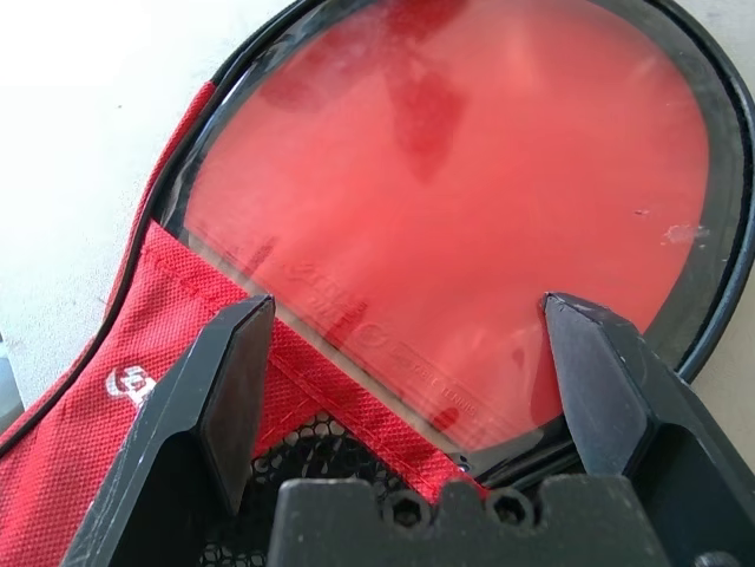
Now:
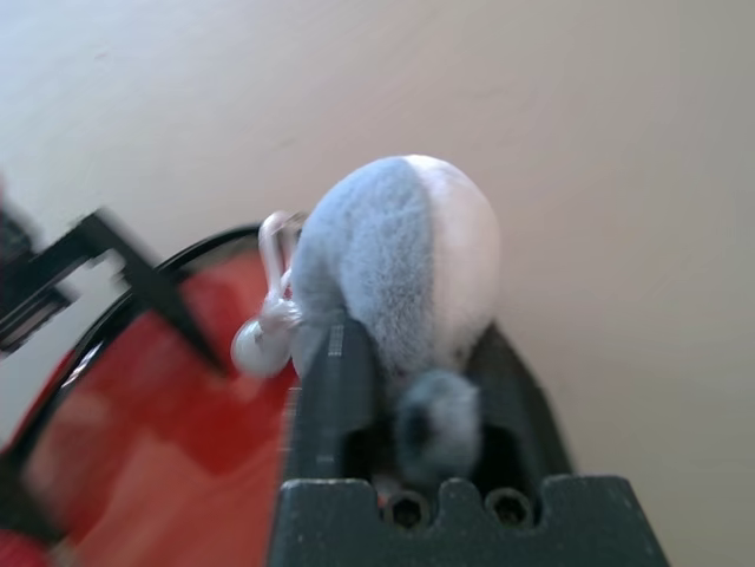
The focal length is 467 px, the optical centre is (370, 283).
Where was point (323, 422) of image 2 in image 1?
on the gripper
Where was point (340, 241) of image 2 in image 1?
out of view
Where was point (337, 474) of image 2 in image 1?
on the gripper
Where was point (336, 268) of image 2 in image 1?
out of view
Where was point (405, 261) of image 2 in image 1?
out of view
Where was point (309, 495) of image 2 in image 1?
on the gripper
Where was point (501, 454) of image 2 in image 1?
on the gripper
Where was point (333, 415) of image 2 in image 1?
on the gripper
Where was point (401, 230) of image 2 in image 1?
out of view
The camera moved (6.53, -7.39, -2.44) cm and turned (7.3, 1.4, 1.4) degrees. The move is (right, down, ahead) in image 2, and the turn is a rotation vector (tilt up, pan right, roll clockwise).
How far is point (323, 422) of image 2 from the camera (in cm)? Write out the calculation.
Match in image 1: it moves with the camera, so can't triangulate
Estimated depth ≈ 8.2 cm
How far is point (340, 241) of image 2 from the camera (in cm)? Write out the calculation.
Match in image 1: out of view, so can't triangulate
Estimated depth ≈ 11.3 cm
